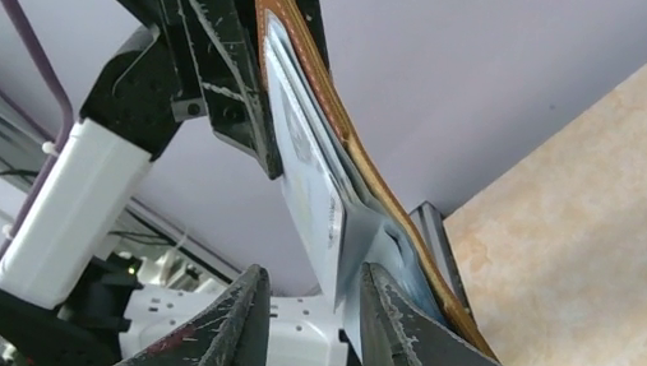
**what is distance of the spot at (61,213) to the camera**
In camera coordinates, the spot at (61,213) has a depth of 40.0 cm.

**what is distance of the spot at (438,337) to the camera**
In camera coordinates, the spot at (438,337) has a depth of 9.3 cm.

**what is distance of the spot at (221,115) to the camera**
In camera coordinates, the spot at (221,115) has a depth of 25.2 cm.

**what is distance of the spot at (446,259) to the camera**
In camera coordinates, the spot at (446,259) has a depth of 69.1 cm.

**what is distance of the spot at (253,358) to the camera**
In camera coordinates, the spot at (253,358) has a depth of 11.0 cm.

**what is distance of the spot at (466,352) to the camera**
In camera coordinates, the spot at (466,352) has a depth of 8.6 cm.

